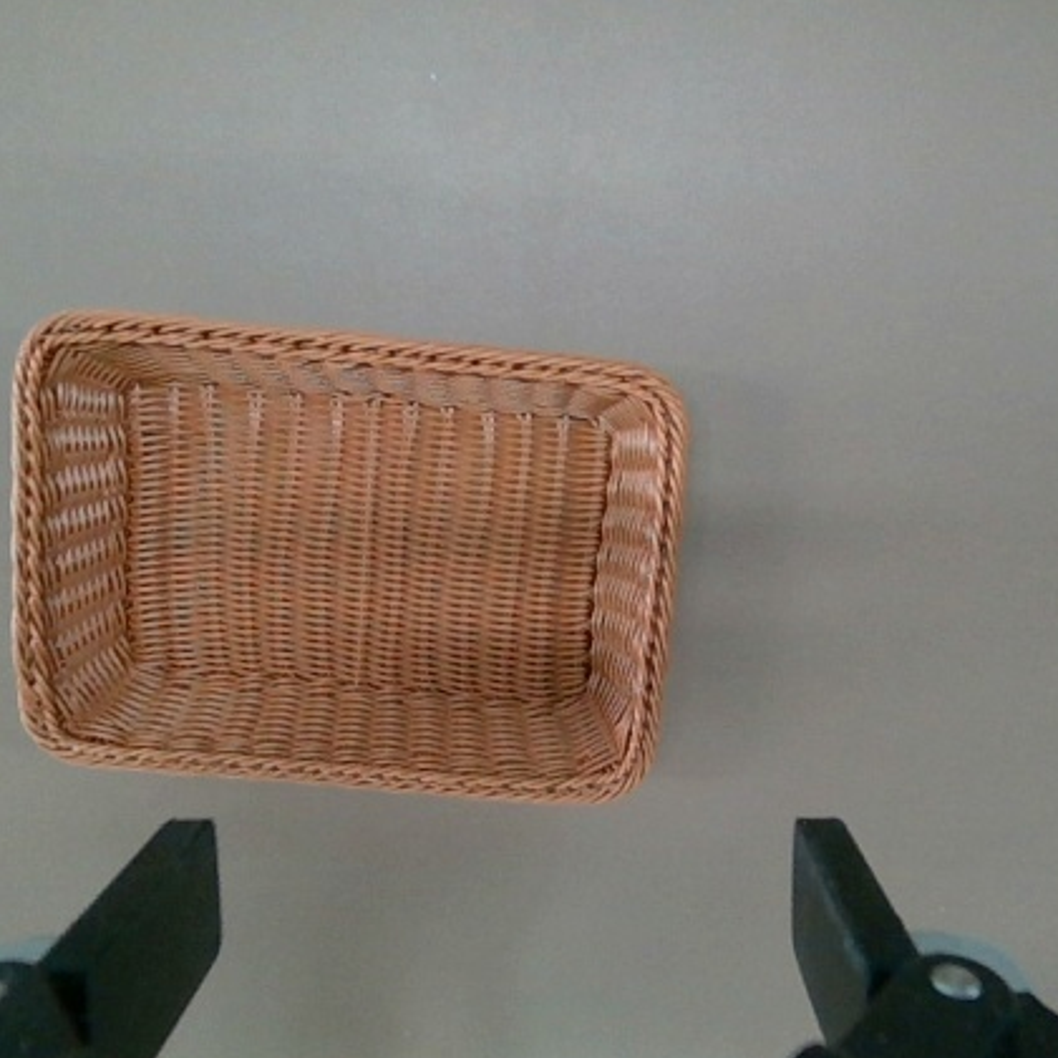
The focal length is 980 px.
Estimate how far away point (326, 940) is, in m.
0.610
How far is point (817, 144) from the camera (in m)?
0.537
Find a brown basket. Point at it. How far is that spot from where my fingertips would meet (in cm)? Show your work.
Where the fingertips would meet: pixel (508, 841), depth ≈ 16.4 cm
Brown basket: pixel (346, 560), depth ≈ 56.6 cm
Forward = object depth − fingertip depth = 56.6 − 16.4 = 40.2 cm
Right of the fingertips ≈ -11.9 cm
Down from the fingertips ≈ -1.1 cm
Straight-line distance = √(forward² + right² + down²) = √(40.2² + (-11.9)² + (-1.1)²) = 41.9 cm
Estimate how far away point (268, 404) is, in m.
0.549
